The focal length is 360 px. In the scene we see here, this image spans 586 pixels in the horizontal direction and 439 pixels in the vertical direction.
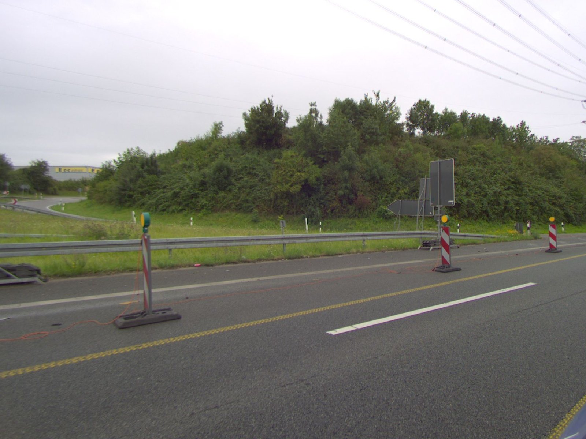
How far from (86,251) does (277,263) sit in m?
5.04

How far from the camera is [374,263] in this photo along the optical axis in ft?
35.9

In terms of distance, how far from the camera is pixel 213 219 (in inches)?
1457

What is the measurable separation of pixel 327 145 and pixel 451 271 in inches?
1249

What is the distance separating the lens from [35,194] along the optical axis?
72.1 metres

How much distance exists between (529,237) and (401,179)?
15.5 metres

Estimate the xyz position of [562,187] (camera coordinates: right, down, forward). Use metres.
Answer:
(36.27, -4.14, 46.99)

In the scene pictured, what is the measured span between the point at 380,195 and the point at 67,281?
3171 cm

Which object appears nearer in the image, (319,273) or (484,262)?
(319,273)

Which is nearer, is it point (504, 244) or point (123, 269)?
point (123, 269)

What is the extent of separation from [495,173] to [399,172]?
12228 millimetres

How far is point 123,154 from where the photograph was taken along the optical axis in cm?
5485

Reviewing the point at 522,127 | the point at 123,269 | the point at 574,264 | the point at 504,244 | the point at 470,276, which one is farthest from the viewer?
the point at 522,127

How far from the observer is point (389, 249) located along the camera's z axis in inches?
597

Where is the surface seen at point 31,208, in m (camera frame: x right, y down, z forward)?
(-23.58, -0.99, 34.11)

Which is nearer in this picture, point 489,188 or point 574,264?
point 574,264

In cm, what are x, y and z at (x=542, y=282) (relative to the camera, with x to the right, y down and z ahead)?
(547, 134, 771)

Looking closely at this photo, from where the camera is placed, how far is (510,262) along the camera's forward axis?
11192 millimetres

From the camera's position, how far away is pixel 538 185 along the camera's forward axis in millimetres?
43615

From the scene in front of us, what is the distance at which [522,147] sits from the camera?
57.9m

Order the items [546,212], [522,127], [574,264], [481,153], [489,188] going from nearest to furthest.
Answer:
[574,264]
[489,188]
[546,212]
[481,153]
[522,127]

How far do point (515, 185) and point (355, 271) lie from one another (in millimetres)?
39784

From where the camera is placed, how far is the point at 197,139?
5047cm
